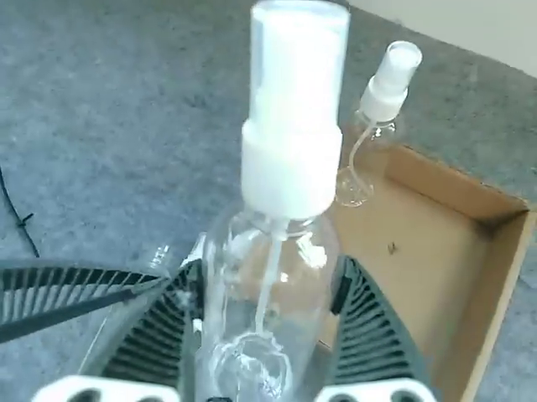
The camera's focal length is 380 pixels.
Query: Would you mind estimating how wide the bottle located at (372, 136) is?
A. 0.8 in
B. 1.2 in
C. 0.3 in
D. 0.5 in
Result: B
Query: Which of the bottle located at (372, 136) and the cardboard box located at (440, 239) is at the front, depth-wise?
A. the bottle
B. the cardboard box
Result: A
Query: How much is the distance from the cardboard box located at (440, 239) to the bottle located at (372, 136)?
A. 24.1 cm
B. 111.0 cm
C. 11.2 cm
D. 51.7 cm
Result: C
